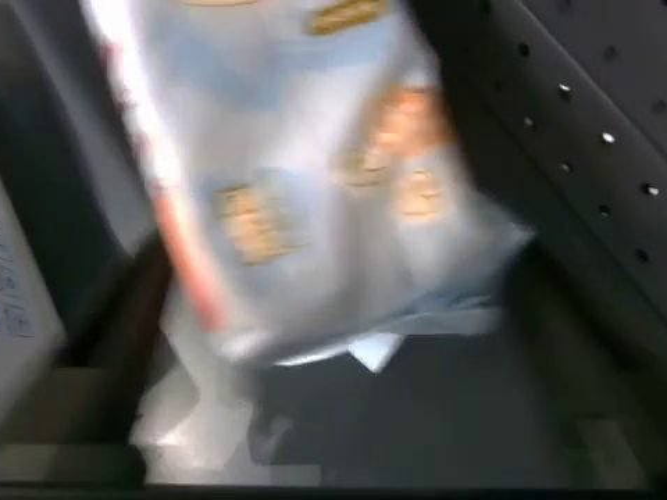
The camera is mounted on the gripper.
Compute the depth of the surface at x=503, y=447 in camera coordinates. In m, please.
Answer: 0.177
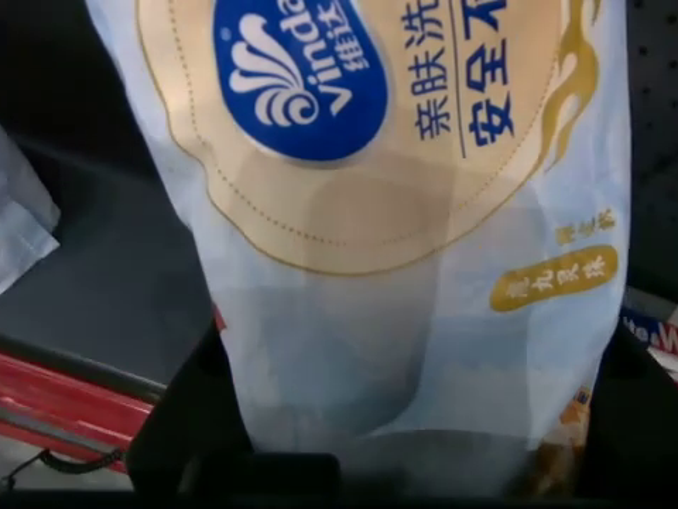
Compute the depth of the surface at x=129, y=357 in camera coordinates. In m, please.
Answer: 0.279
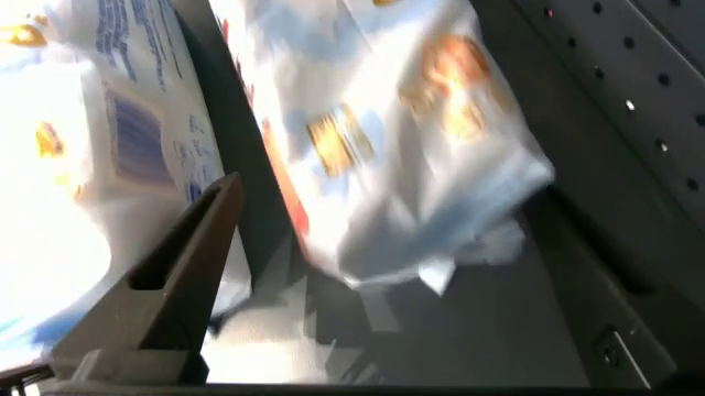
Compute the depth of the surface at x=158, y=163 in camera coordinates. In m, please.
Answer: 0.116
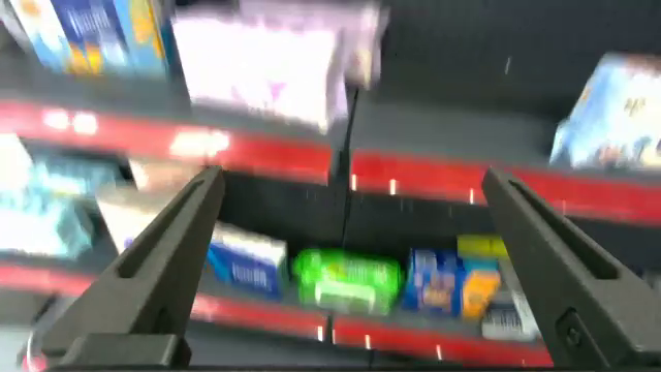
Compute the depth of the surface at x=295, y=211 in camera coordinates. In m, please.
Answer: 0.829
